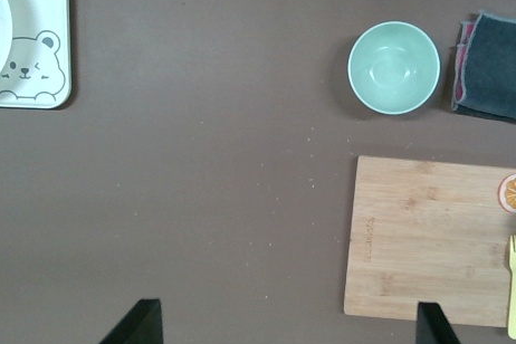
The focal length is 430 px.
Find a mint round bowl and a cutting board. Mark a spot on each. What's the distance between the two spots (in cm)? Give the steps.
Mint round bowl: at (394, 64), depth: about 59.9 cm
Cutting board: at (432, 228), depth: about 62.6 cm
Gap across the image: about 24.0 cm
Depth gap = 62.6 - 59.9 = 2.7 cm
Total distance = sqrt(gap across the image^2 + depth gap^2) = sqrt(24.0^2 + 2.7^2) = 24.2 cm
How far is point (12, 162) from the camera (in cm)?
63.6
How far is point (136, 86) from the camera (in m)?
0.625
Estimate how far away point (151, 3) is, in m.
0.612
